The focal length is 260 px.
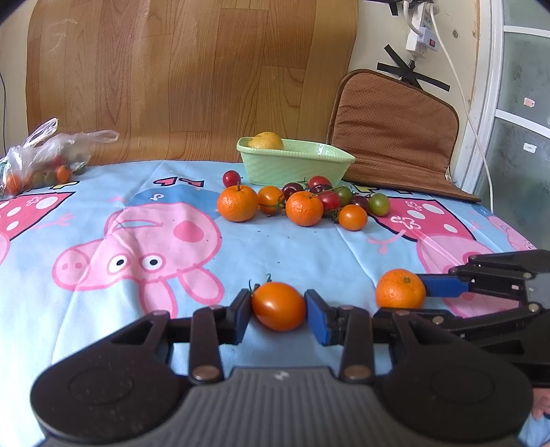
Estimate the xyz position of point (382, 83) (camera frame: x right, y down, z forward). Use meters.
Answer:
(0.219, -0.335, 0.454)

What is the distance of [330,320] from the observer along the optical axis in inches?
4.27

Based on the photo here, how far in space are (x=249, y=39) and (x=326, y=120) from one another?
239mm

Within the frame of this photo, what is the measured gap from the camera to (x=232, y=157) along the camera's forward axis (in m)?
0.49

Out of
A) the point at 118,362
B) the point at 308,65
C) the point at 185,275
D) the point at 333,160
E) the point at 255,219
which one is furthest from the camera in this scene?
the point at 308,65

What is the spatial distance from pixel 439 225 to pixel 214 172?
0.36 m

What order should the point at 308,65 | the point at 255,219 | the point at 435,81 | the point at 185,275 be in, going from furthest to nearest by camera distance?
the point at 435,81, the point at 308,65, the point at 255,219, the point at 185,275

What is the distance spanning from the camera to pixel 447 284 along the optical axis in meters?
0.16

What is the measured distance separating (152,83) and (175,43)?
9.1 cm

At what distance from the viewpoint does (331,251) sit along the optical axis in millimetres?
232

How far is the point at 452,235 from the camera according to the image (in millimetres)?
293

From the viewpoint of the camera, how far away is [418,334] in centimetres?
8.3

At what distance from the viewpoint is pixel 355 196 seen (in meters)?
0.31

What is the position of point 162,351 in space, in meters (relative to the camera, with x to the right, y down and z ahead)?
(-0.039, 0.038, 0.071)

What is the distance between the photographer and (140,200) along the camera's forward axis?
276 mm

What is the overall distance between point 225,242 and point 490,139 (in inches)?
28.63

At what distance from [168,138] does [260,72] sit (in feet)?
0.75

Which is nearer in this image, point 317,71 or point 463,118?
point 317,71

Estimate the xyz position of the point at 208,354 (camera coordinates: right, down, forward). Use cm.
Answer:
(-2.1, 3.4, 6.7)

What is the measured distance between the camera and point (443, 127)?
52.7 centimetres

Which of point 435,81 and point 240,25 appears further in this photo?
point 435,81

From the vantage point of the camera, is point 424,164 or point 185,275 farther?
point 424,164

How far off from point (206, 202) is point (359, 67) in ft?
1.45
